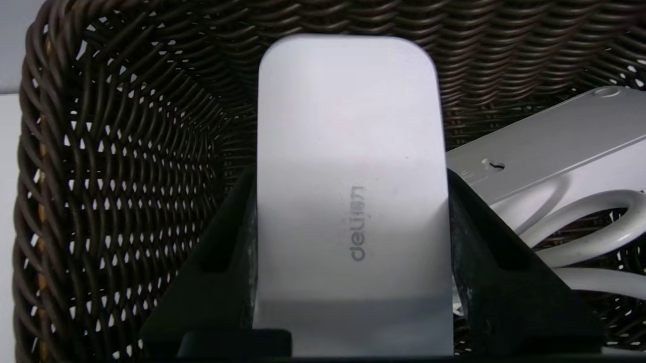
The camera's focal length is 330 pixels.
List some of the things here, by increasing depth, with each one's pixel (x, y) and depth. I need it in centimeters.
- white power strip: [593, 141]; 14.3 cm
- brown wicker basket: [138, 120]; 15.2 cm

